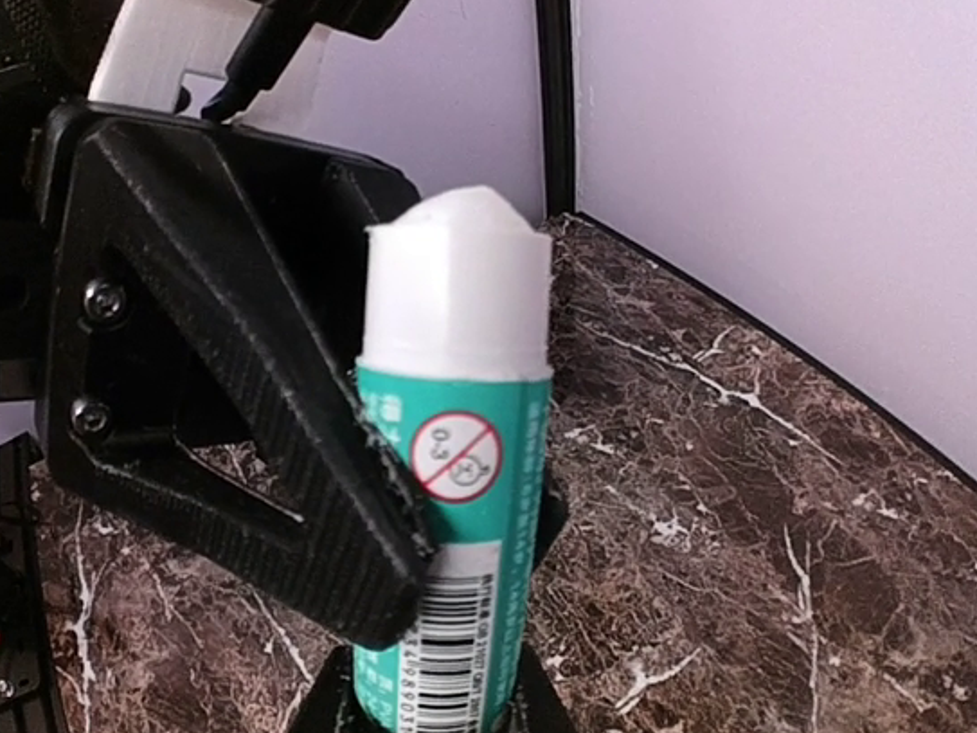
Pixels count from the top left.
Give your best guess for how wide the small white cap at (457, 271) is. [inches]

0.8 inches

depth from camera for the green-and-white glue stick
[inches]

2.6 inches

